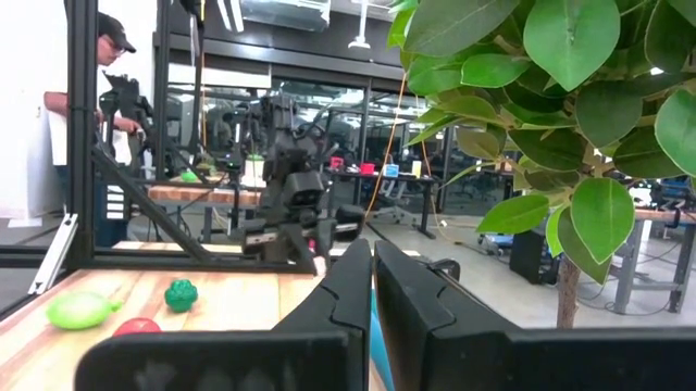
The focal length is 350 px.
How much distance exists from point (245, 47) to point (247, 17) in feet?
1.137

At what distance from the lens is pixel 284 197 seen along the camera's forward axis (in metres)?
0.521

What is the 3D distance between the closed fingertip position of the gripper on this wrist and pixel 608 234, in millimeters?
82

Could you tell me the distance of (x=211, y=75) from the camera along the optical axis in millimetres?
4531

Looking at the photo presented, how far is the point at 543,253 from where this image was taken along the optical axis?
3330 millimetres

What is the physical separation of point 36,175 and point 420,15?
4421 millimetres

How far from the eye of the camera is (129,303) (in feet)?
1.805

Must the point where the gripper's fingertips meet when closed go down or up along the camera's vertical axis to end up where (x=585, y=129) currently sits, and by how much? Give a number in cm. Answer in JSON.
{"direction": "up", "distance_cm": 3.9}

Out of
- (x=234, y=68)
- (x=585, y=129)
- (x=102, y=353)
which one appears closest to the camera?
(x=102, y=353)

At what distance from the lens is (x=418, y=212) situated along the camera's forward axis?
17.605 ft

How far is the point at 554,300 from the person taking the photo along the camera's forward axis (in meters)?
2.982

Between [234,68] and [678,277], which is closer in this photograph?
[678,277]

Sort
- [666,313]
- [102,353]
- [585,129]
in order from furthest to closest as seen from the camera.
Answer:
[666,313] > [585,129] > [102,353]

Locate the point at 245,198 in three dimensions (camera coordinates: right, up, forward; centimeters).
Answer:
(-46.8, -1.9, 163.3)

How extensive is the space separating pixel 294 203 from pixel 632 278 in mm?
3526

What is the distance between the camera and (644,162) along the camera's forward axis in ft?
0.410

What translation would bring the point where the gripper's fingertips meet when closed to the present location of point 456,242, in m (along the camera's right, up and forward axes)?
(1.397, -0.609, 4.444)

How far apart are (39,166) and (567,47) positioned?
4460 mm

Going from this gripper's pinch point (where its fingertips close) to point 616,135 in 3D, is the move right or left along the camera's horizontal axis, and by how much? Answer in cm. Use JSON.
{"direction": "right", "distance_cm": 7.4}

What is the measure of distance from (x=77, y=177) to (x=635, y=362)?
80.0cm

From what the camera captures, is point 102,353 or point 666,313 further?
point 666,313

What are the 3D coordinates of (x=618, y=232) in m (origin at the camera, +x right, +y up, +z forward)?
(0.094, -0.013, 0.121)

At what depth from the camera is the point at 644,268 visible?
3.437m

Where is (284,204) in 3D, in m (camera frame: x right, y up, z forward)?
(-0.091, -0.016, 0.517)

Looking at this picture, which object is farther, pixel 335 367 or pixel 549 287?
pixel 549 287

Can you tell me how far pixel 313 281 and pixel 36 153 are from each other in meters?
3.940

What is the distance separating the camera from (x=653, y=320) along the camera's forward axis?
2813 millimetres
